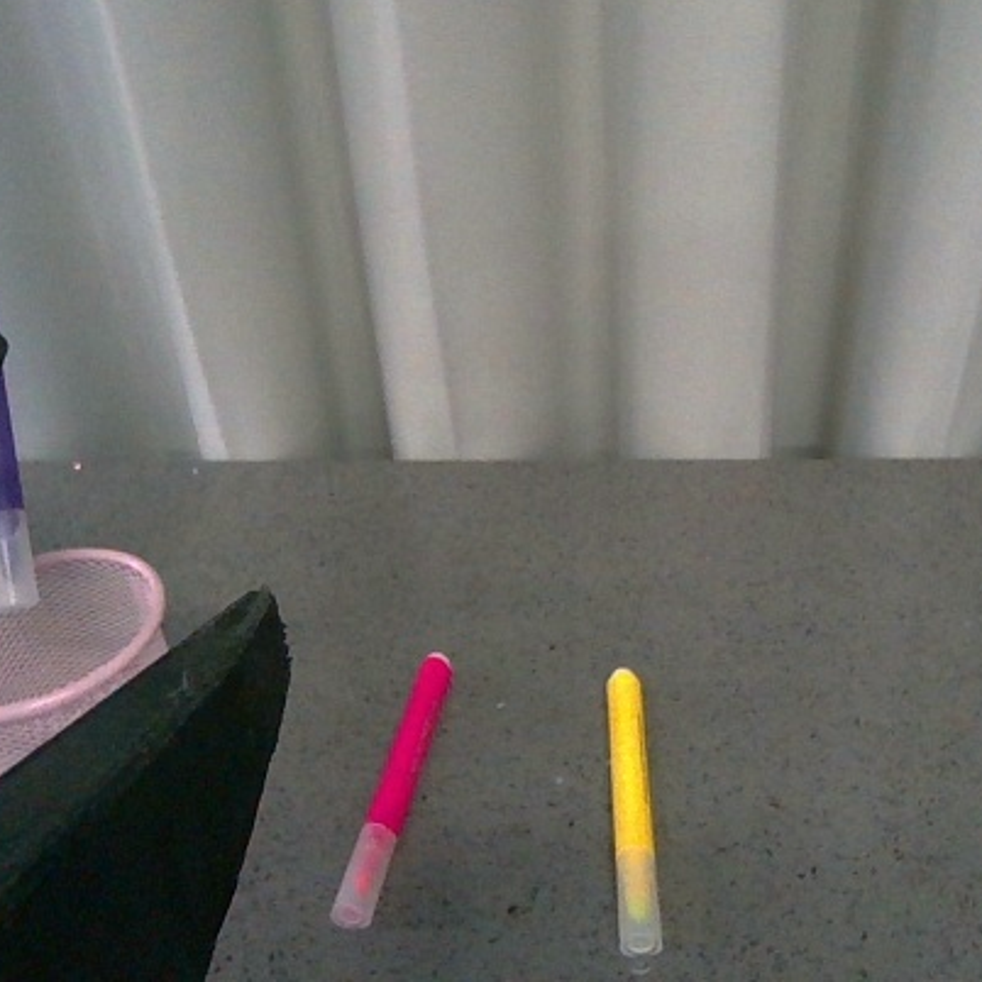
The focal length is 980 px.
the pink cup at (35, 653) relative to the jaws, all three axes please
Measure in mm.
left: 225, down: 202, forward: 202
